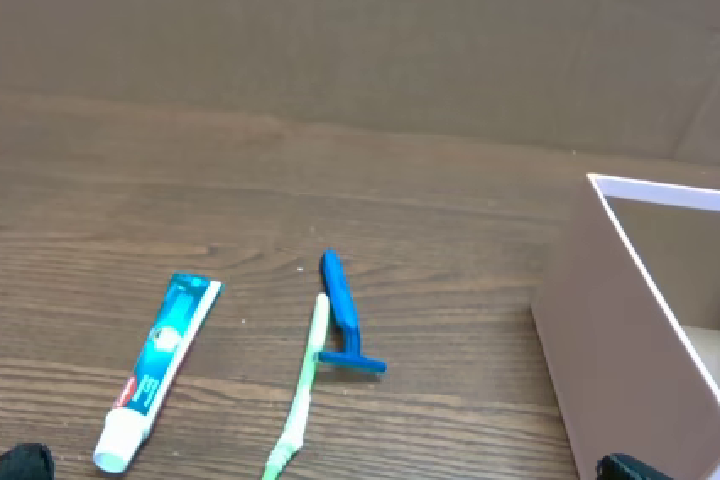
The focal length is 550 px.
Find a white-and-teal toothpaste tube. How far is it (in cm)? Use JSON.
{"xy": [193, 293], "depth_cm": 34.2}
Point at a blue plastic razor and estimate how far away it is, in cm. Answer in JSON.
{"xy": [347, 359], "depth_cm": 31.4}
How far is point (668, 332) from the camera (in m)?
0.222
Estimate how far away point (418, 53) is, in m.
0.550
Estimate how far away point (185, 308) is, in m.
0.327
